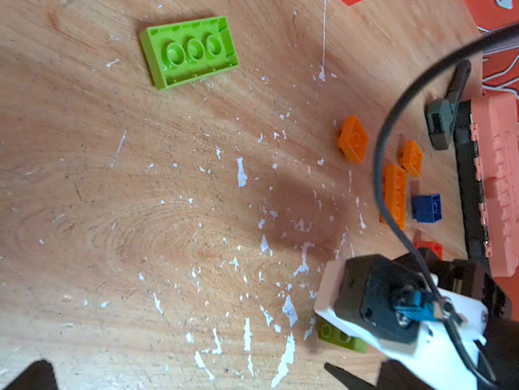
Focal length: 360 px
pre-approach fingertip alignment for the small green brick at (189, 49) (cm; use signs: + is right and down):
[-1.5, -5.5]
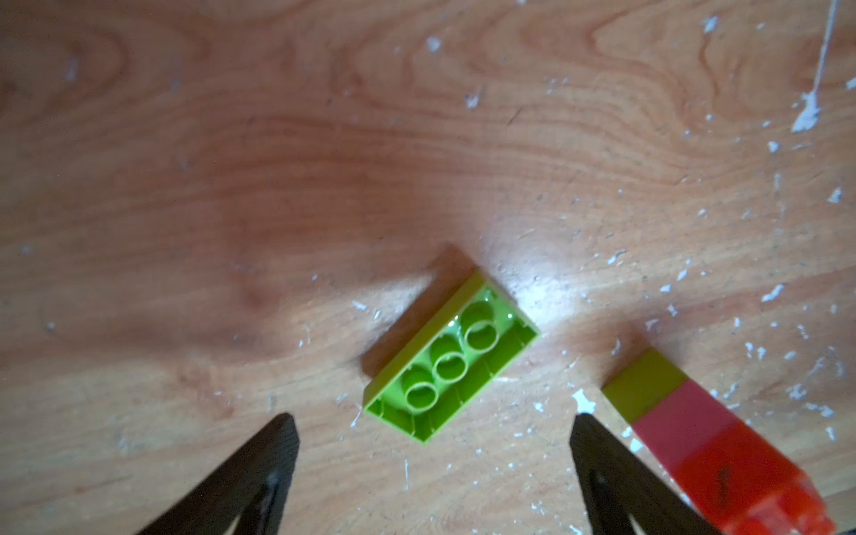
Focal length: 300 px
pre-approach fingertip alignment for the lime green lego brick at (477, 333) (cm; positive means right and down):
[+1.7, -1.4]
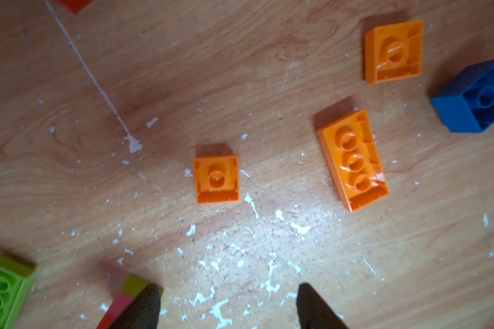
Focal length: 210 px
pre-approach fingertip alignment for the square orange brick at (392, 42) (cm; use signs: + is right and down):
[+10.8, -10.1]
